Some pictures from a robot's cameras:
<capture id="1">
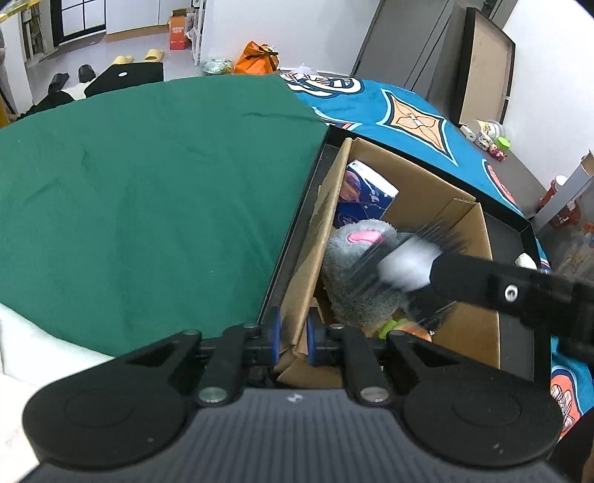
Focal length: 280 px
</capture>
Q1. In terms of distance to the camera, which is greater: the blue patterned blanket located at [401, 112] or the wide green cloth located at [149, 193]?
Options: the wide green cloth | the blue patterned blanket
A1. the blue patterned blanket

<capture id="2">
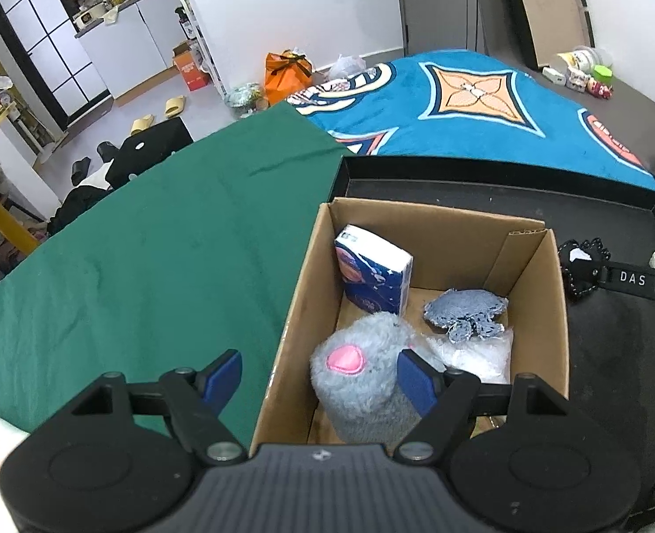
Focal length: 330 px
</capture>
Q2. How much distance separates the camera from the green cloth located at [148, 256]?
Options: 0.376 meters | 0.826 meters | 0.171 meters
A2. 0.376 meters

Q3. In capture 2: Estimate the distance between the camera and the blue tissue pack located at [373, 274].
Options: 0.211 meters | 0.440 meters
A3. 0.211 meters

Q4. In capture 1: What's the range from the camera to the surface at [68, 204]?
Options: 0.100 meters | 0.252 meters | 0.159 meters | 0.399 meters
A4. 0.252 meters

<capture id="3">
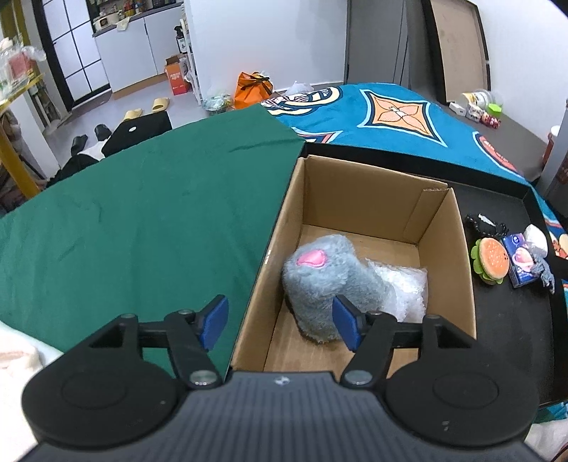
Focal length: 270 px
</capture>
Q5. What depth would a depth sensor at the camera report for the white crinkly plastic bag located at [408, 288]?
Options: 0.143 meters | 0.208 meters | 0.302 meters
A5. 0.208 meters

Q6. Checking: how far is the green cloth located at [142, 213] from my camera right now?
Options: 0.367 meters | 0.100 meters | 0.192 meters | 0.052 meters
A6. 0.367 meters

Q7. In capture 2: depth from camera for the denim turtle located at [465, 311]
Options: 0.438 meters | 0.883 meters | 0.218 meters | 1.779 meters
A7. 0.218 meters

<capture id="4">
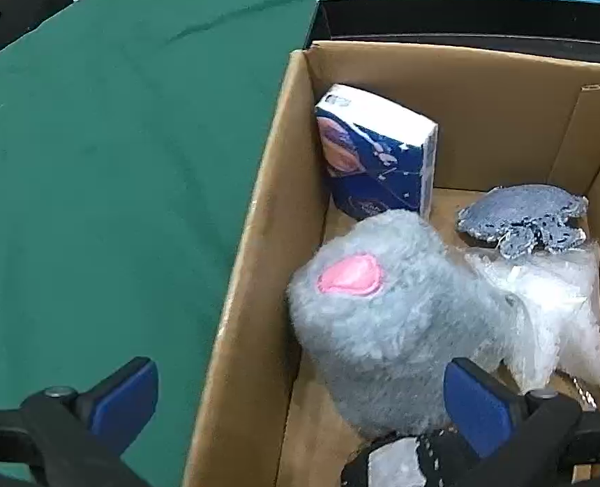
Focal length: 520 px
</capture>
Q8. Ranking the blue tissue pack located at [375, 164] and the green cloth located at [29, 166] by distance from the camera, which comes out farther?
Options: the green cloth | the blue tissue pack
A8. the green cloth

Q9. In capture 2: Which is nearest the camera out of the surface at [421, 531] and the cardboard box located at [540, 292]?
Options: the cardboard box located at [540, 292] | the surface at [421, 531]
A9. the surface at [421, 531]

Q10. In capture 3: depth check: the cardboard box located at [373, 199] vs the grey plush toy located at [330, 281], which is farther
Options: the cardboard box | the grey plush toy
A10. the cardboard box

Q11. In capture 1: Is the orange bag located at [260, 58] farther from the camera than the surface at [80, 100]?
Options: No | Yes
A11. Yes

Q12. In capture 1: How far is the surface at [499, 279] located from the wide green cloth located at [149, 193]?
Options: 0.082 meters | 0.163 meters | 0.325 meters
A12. 0.325 meters

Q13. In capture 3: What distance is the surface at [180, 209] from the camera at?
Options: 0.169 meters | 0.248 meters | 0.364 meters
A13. 0.364 meters

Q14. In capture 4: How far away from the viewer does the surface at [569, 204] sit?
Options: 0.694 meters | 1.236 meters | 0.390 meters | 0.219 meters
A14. 0.219 meters

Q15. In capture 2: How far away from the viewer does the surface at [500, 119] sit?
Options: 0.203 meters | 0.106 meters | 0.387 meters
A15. 0.387 meters

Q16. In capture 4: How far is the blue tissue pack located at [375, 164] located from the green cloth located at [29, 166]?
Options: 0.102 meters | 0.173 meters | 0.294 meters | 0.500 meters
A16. 0.294 meters

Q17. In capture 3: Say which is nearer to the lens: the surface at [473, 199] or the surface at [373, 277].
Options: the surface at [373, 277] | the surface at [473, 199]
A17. the surface at [373, 277]

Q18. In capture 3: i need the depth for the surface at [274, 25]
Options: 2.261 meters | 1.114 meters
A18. 1.114 meters

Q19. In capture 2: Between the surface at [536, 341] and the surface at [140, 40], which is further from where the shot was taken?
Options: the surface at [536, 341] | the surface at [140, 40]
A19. the surface at [140, 40]

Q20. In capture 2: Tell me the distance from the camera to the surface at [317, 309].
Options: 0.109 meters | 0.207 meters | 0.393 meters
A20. 0.207 meters

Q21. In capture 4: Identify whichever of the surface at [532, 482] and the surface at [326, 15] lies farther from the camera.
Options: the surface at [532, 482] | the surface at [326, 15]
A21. the surface at [326, 15]

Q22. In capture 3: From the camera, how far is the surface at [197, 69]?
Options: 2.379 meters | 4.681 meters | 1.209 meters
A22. 1.209 meters

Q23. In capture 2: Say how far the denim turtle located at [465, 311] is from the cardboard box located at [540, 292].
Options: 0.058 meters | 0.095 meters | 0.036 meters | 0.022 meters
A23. 0.058 meters

